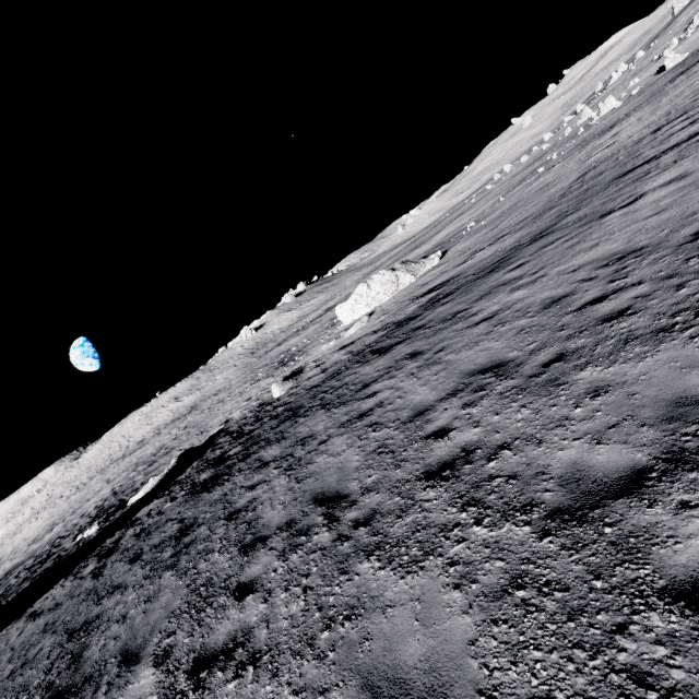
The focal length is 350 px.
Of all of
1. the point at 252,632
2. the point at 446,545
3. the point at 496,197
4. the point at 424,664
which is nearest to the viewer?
the point at 424,664

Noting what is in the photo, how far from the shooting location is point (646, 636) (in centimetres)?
238

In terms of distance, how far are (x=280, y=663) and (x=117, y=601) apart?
262 inches

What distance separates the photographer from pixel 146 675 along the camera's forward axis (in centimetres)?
517

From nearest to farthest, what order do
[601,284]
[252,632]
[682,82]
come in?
[252,632]
[601,284]
[682,82]

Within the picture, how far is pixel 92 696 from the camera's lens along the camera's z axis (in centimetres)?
548

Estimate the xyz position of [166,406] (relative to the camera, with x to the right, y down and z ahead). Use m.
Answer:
(-38.57, 12.09, 73.69)

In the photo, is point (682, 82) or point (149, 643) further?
point (682, 82)

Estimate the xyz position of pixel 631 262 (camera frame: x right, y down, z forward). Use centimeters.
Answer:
(595, -183, 737)

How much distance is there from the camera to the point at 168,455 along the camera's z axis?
29.5m

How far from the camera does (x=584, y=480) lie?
12.1ft

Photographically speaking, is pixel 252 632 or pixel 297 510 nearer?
pixel 252 632

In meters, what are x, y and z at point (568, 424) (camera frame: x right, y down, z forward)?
(2.82, 0.96, 4.50)

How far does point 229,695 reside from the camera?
398 centimetres

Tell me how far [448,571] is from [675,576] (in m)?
1.90

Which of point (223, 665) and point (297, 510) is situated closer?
point (223, 665)

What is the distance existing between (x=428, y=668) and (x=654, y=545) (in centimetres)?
213

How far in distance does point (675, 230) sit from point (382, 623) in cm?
919

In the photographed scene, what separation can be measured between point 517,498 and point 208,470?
1366 cm

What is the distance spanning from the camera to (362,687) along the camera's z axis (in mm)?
3191

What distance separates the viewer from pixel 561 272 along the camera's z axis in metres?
9.37

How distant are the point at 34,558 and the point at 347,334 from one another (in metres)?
27.7

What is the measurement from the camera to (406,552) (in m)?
4.29
